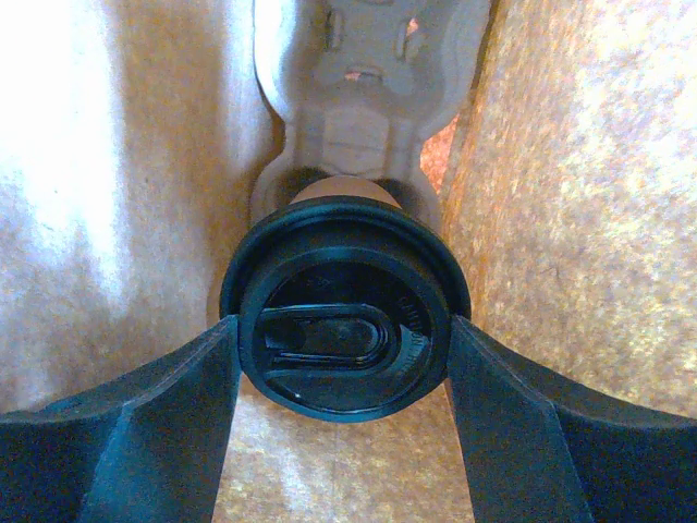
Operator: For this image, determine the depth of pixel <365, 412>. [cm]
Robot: 13.9
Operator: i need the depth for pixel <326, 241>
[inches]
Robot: 5.0
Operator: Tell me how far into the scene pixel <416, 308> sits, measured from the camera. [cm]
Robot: 13.2
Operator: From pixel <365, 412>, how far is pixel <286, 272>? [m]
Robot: 0.053
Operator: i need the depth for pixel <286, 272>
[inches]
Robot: 4.9
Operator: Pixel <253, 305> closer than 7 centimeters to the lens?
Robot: No
